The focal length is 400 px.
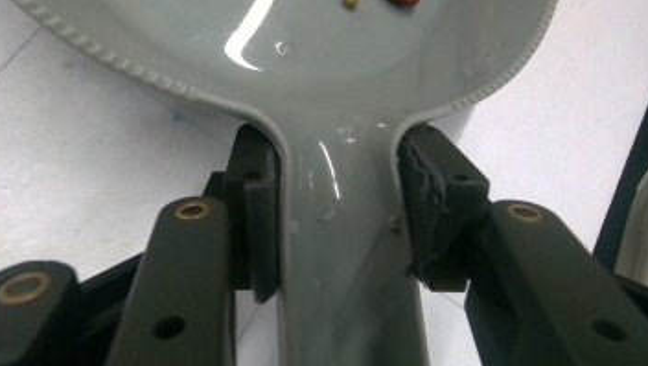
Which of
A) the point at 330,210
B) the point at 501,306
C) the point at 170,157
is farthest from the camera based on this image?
the point at 170,157

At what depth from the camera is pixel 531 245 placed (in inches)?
2.63

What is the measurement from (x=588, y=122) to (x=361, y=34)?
0.109 meters

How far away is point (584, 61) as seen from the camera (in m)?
0.174

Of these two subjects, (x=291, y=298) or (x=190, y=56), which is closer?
(x=291, y=298)

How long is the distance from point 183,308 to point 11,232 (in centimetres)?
7.5

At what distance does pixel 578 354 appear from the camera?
0.158 ft

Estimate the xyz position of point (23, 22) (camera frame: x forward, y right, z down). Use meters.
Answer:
(0.104, -0.081, -0.043)

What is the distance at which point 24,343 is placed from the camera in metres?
0.045

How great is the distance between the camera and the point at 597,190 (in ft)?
0.545

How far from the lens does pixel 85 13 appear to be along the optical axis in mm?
86

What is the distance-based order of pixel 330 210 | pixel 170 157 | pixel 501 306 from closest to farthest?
pixel 501 306, pixel 330 210, pixel 170 157

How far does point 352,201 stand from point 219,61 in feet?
0.181

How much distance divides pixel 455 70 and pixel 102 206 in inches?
4.13

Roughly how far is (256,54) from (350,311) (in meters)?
0.076

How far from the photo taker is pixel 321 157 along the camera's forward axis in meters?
0.092

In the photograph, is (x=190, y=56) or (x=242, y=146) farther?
(x=190, y=56)

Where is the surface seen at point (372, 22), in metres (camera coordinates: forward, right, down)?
(0.133, 0.016, -0.053)

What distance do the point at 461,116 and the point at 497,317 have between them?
96 millimetres

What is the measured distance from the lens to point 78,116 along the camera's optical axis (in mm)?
106

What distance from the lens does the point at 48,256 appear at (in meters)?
0.099

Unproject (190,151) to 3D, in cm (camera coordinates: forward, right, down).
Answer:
(11.5, -3.9, -0.9)

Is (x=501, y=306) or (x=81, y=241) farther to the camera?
(x=81, y=241)
